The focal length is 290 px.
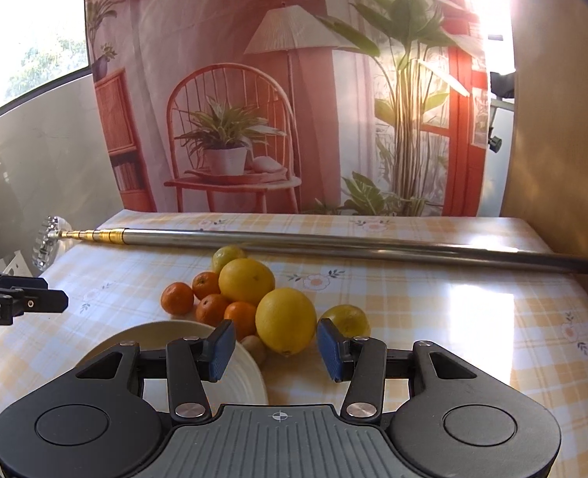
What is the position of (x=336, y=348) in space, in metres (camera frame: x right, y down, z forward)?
(0.016, 0.039, 0.099)

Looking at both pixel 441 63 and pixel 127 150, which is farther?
pixel 127 150

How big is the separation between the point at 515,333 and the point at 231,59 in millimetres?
813

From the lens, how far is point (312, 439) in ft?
0.15

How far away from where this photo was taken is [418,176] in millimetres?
679

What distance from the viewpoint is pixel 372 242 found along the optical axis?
1.186ft

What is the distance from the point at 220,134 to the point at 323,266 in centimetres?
58.2

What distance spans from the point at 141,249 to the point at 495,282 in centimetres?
53.5

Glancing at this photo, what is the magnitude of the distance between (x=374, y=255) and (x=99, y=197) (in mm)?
1295

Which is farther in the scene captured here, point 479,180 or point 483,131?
point 479,180

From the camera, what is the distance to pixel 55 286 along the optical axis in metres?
0.37

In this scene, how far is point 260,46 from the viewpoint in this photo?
61.9cm

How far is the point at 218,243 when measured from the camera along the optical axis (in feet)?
1.35

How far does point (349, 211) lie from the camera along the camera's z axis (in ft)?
2.63

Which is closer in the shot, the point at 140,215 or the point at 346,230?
the point at 346,230

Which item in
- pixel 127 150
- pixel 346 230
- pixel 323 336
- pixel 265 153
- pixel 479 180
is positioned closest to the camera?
pixel 323 336

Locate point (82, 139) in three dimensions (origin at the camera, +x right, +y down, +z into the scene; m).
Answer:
(-0.937, -0.467, 0.996)

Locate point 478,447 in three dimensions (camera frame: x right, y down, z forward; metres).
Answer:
(0.038, 0.040, 0.038)

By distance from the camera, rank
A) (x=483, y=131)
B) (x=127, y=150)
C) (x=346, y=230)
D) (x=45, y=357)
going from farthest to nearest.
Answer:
(x=127, y=150)
(x=483, y=131)
(x=346, y=230)
(x=45, y=357)

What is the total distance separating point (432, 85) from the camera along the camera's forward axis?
558 mm

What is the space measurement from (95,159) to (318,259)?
1.22 metres

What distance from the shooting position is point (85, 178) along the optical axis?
1074 millimetres

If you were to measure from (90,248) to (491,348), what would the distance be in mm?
645
